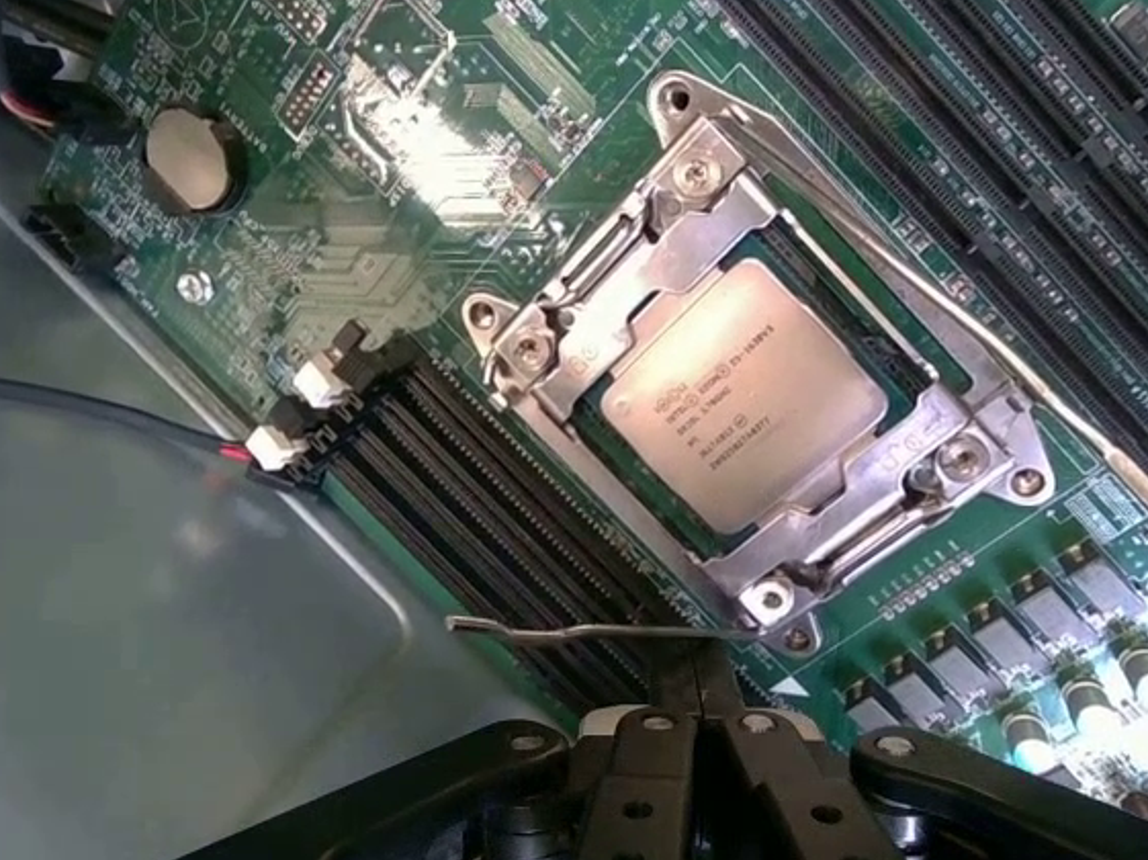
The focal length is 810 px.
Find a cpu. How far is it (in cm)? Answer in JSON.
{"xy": [741, 420], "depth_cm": 15.2}
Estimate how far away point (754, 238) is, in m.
0.143
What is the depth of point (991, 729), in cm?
16.9
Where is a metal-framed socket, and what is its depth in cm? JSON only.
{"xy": [936, 463], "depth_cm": 14.8}
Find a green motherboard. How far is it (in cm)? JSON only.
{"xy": [445, 134], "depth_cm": 15.6}
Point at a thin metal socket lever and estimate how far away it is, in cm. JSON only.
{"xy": [547, 635], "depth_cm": 18.6}
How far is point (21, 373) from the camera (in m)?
0.159
